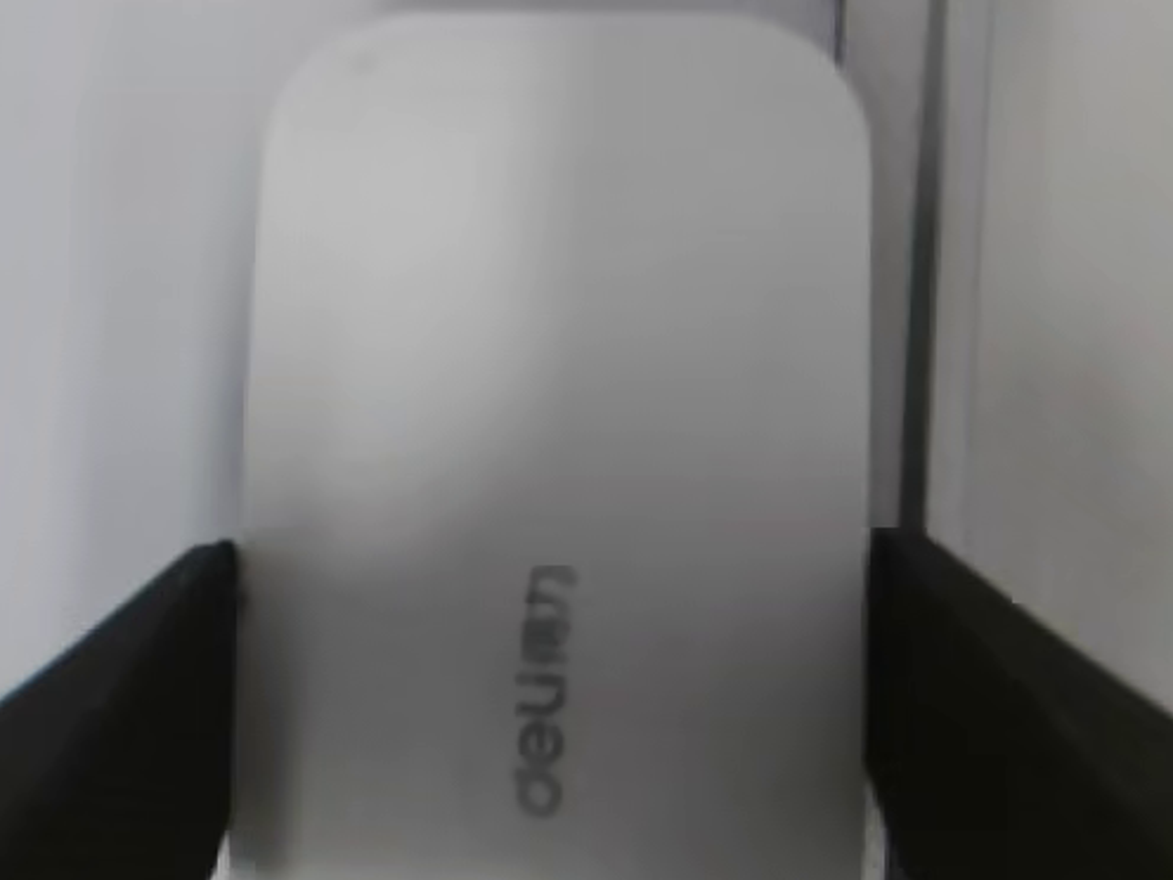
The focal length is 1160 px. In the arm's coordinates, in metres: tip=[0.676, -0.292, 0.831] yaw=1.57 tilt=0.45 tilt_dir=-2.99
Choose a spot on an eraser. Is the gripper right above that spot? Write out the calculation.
Eraser: at (561, 391)
Spot straight below the gripper: (552, 614)
Error right in the image ≈ 0.002 m
Error up in the image ≈ 0.023 m
Image right, in the arm's axes = (cos(yaw), sin(yaw)) = (cos(1.57), sin(1.57)) = (0.001, 1.000)
Image up, in the arm's axes = (-sin(yaw), cos(yaw)) = (-1.000, 0.001)
Move = error right × image right + error up × image up = 0.002 × (0.001, 1.000) + 0.023 × (-1.000, 0.001) = (-0.023, 0.002) m
Target = tip + move = (0.676, -0.292) + (-0.023, 0.002) = (0.653, -0.290) m
Length of the move = √((-0.023)² + 0.002²) = 0.023 m
Lined up (within 0.02 m)? 0.023 ≥ 0.02, so no
